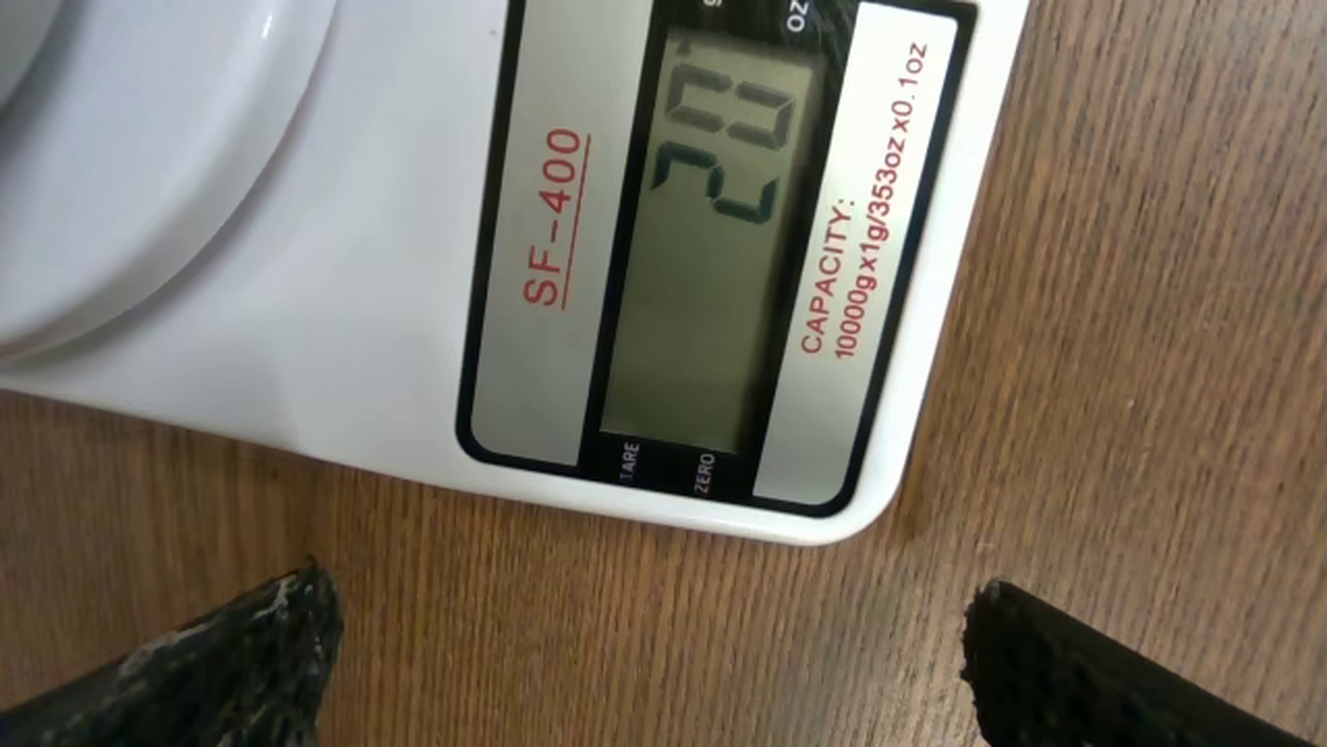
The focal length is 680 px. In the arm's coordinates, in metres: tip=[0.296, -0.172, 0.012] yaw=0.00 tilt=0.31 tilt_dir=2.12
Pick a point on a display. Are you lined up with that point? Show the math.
Display: at (739, 86)
Spot straight below the gripper: (680, 547)
Offset right in the image ≈ 0.009 m
Offset up in the image ≈ 0.070 m
Image right, in the arm's axes = (cos(yaw), sin(yaw)) = (cos(0.00), sin(0.00)) = (1.000, 0.000)
Image up, in the arm's axes = (-sin(yaw), cos(yaw)) = (0.000, 1.000)
Move = offset right × image right + offset up × image up = 0.009 × (1.000, 0.000) + 0.070 × (0.000, 1.000) = (0.009, 0.070) m
Goal = tip + move = (0.296, -0.172) + (0.009, 0.070) = (0.305, -0.102) m
Distance to move = √(0.009² + 0.070²) = 0.071 m
Lined up (within 0.02 m)? 0.071 ≥ 0.02, so no
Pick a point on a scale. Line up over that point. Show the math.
Scale: at (519, 250)
Spot straight below the gripper: (680, 547)
Offset right in the image ≈ -0.018 m
Offset up in the image ≈ 0.050 m
Image right, in the arm's axes = (cos(yaw), sin(yaw)) = (cos(0.00), sin(0.00)) = (1.000, 0.000)
Image up, in the arm's axes = (-sin(yaw), cos(yaw)) = (0.000, 1.000)
Move = offset right × image right + offset up × image up = -0.018 × (1.000, 0.000) + 0.050 × (0.000, 1.000) = (-0.018, 0.050) m
Goal = tip + move = (0.296, -0.172) + (-0.018, 0.050) = (0.278, -0.122) m
Distance to move = √((-0.018)² + 0.050²) = 0.053 m
Already lined up (within 0.02 m)? 0.053 ≥ 0.02, so no
